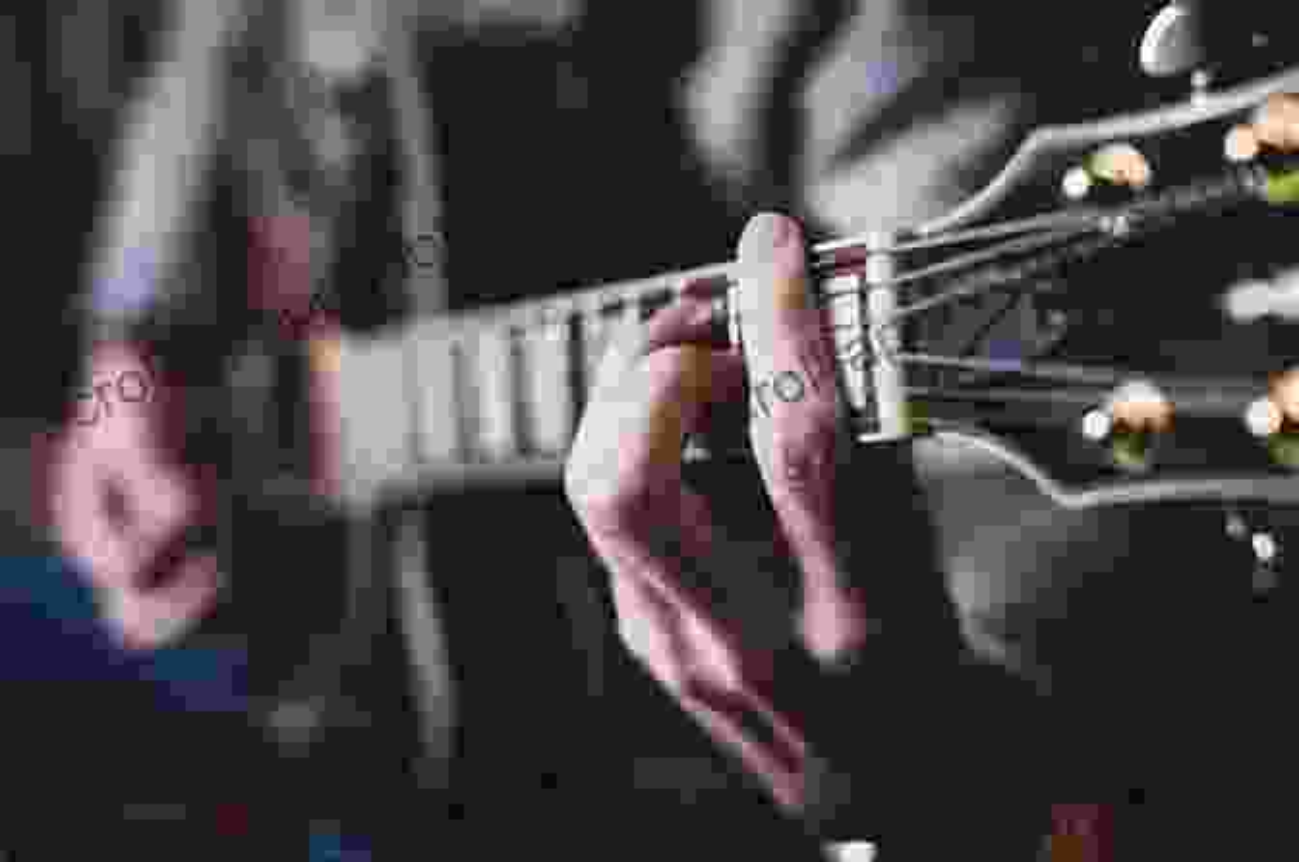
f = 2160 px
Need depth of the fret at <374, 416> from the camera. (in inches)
25.6
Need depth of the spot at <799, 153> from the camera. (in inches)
21.4
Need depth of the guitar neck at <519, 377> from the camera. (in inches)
23.6
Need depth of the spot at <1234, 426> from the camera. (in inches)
18.9
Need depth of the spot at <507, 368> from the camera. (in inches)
23.7
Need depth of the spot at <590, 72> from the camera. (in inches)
23.2
